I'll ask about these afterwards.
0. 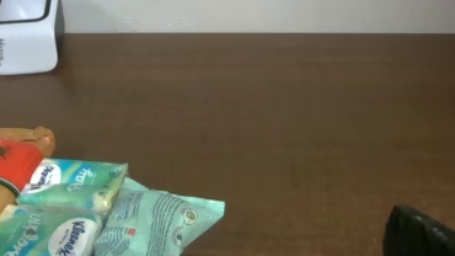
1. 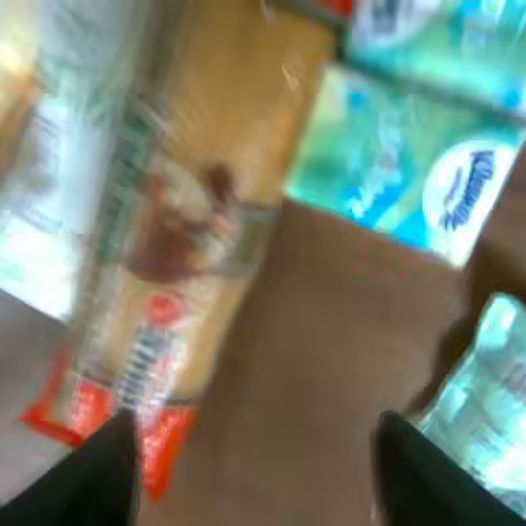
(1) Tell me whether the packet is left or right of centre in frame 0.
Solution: left
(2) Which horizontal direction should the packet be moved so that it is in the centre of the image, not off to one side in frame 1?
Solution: left
